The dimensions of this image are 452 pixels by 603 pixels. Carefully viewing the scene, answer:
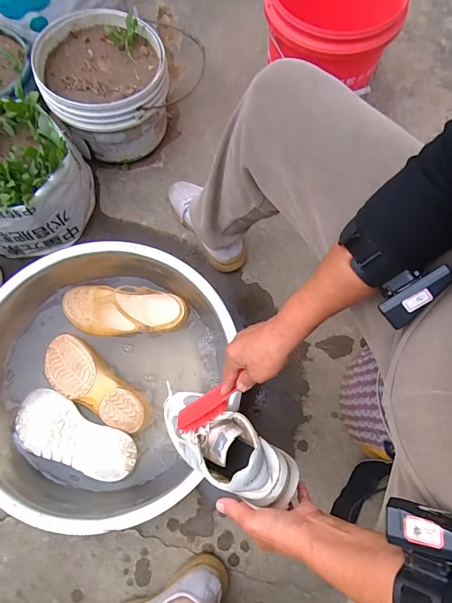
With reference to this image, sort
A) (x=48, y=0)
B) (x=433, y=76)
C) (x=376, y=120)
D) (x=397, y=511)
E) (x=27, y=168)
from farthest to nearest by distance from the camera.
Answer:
(x=433, y=76)
(x=48, y=0)
(x=27, y=168)
(x=376, y=120)
(x=397, y=511)

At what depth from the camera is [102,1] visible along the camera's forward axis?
81.7 cm

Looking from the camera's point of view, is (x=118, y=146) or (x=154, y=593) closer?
(x=154, y=593)

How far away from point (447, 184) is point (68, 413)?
64.1cm

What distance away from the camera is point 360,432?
630 mm

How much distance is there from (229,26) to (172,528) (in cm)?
124.6

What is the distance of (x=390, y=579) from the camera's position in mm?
291

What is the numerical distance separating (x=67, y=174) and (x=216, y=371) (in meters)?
0.469

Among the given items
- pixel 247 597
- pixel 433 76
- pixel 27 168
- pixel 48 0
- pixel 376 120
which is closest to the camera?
pixel 376 120

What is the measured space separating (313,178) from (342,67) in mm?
475

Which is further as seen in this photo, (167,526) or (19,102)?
(19,102)

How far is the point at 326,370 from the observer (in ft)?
2.421

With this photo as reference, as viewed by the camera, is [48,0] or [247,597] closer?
[247,597]

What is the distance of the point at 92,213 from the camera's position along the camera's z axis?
2.734 feet

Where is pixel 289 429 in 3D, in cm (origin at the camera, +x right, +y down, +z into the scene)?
(12.3, 24.9, 69.0)

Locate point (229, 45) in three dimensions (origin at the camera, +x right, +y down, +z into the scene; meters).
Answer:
(0.009, -0.688, 1.008)

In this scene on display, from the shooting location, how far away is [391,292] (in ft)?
1.142

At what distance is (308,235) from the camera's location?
0.430 m

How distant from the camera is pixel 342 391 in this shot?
70.5cm

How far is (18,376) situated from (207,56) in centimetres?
89.9

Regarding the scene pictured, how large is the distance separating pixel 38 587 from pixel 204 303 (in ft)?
1.902

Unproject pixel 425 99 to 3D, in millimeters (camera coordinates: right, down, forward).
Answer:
(514, -518, 954)

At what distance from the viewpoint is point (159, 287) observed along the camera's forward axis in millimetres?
727
